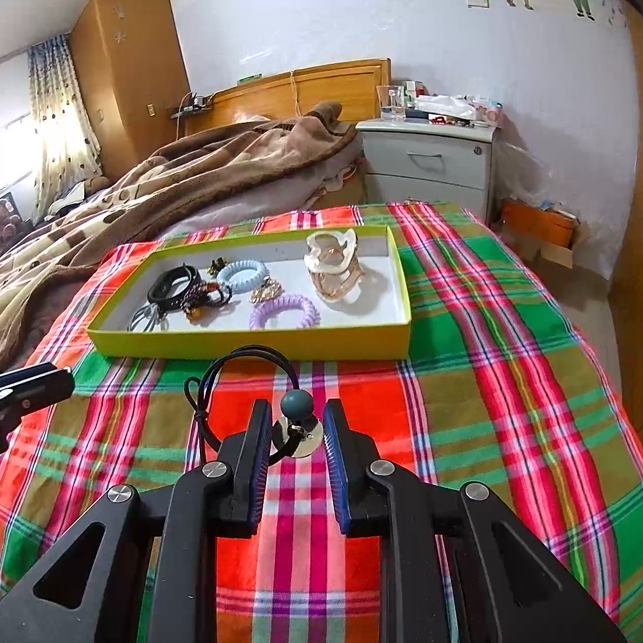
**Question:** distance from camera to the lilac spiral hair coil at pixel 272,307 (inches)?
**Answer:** 10.3

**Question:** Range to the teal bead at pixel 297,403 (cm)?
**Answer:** 11.5

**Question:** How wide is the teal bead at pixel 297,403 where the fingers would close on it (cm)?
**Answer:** 1.2

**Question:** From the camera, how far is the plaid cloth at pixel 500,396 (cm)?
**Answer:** 16.7

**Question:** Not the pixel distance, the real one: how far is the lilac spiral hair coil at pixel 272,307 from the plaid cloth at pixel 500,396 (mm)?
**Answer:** 190

